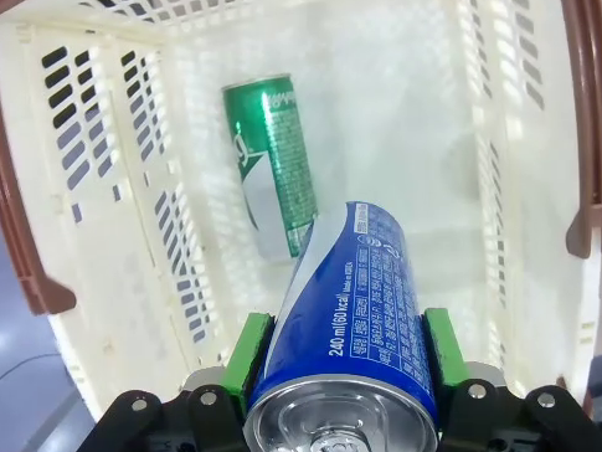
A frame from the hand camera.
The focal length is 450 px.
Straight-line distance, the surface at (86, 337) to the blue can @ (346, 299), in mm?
Approximately 154 millimeters.
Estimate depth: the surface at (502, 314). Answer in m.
About 0.305 meters.
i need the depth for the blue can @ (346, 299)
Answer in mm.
About 127 millimeters from the camera.
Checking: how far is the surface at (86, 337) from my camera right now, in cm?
Depth: 21.1 centimeters.
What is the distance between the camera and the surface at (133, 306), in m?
I'd say 0.260 meters.
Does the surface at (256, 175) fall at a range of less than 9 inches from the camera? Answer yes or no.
No.
